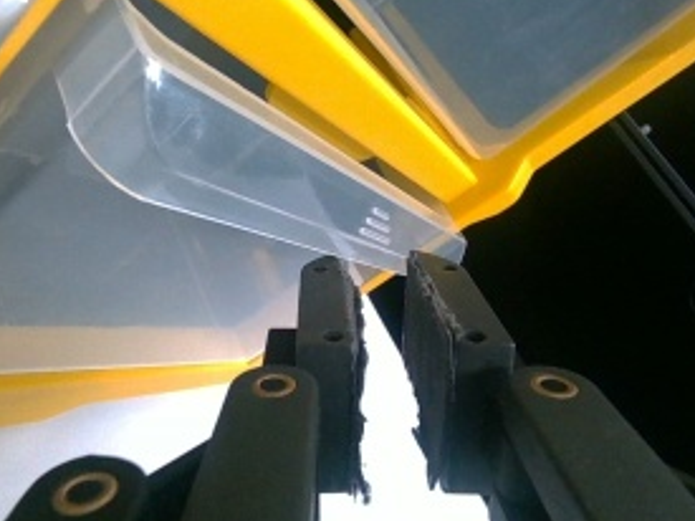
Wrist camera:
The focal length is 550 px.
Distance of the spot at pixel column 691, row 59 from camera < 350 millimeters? yes
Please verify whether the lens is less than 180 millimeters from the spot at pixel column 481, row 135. yes
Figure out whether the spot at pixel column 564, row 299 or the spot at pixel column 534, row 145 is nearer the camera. the spot at pixel column 534, row 145
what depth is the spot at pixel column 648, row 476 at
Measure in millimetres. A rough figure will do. approx. 55 millimeters
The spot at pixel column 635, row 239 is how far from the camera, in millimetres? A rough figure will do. approx. 1031 millimeters
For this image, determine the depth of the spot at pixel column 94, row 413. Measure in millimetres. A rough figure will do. approx. 152 millimeters
